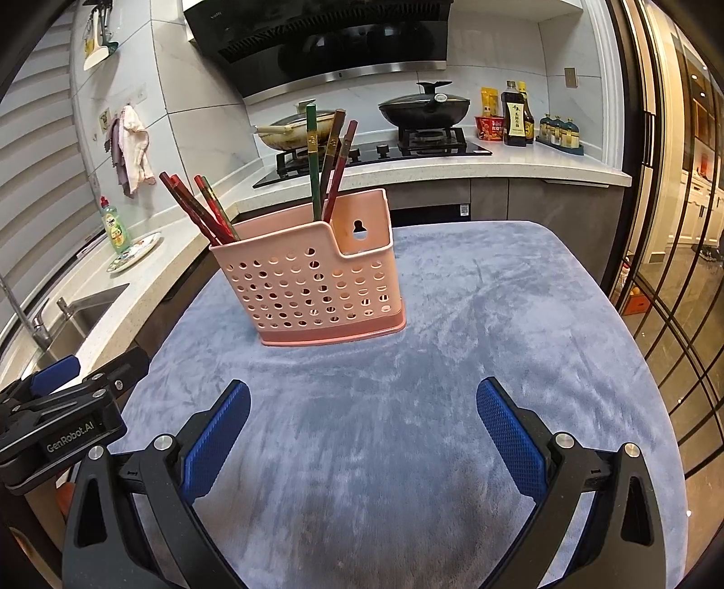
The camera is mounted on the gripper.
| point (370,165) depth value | 28.6 inches. |
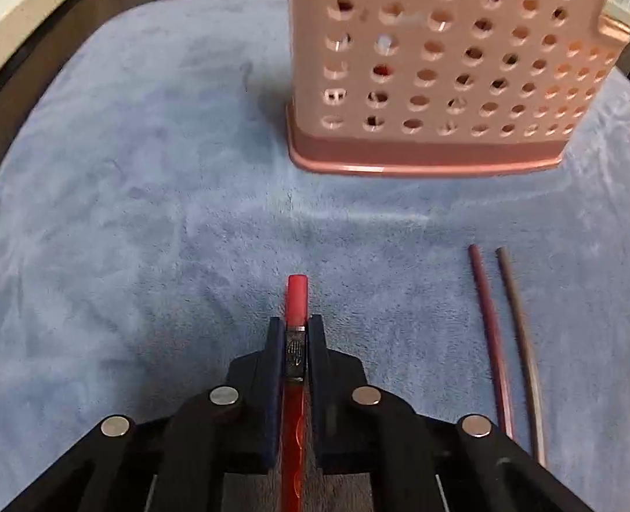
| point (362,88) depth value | 5.4 inches. |
